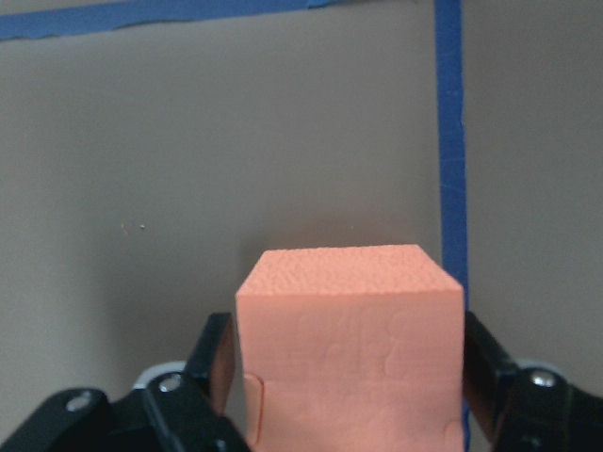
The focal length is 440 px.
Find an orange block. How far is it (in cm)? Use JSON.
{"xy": [350, 331], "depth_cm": 11.5}
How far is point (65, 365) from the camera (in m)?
0.18
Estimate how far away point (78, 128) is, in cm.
17.0
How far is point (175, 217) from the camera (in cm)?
17.4
